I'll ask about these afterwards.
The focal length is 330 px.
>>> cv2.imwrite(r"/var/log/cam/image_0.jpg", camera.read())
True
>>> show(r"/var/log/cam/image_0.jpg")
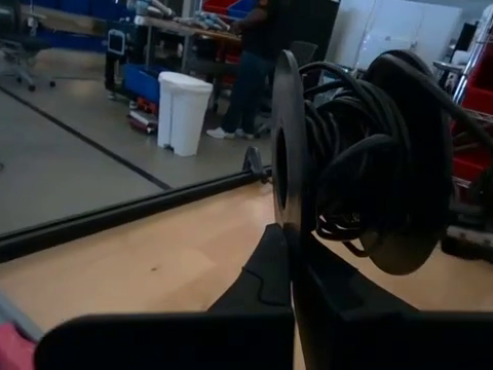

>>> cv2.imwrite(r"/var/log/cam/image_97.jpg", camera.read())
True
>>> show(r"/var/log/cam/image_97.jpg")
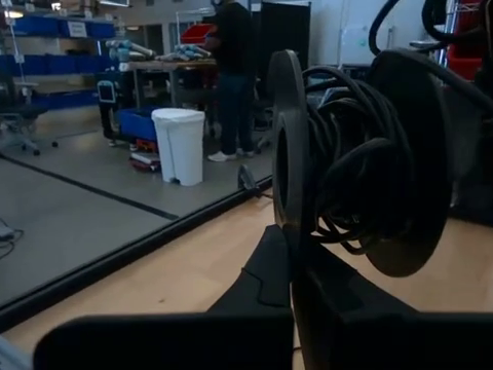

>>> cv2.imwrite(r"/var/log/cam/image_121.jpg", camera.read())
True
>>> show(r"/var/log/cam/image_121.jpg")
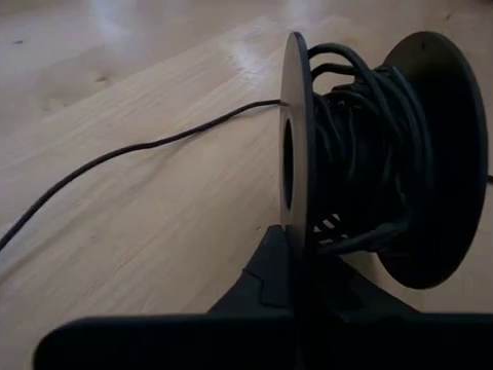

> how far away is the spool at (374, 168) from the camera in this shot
Measured from the camera, the spool at (374, 168) is 0.09 meters away.
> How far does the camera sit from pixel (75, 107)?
Pixel (75, 107) is at a depth of 0.17 meters.
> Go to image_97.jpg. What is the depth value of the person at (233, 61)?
Seen from the camera, the person at (233, 61) lies at a depth of 3.10 meters.
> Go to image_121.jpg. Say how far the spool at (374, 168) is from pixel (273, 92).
The actual distance between the spool at (374, 168) and pixel (273, 92) is close to 0.12 meters.
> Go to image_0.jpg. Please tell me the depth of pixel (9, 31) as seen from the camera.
Pixel (9, 31) sits 3.74 meters from the camera.
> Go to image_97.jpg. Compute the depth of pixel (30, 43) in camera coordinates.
The camera sees pixel (30, 43) at a depth of 4.88 meters.
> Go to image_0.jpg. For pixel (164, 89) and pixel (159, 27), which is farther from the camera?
Between pixel (164, 89) and pixel (159, 27), the object deeper in the scene is pixel (159, 27).
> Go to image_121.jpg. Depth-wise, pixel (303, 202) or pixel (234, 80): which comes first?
Between pixel (303, 202) and pixel (234, 80), the one closer to the camera is pixel (303, 202).
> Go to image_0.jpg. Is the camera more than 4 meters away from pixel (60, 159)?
Nope.
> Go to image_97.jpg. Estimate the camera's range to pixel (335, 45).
The range from the camera to pixel (335, 45) is 4.74 meters.
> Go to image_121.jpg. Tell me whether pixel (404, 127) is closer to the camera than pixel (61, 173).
Yep.
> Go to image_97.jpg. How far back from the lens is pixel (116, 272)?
The range from the camera to pixel (116, 272) is 0.42 meters.
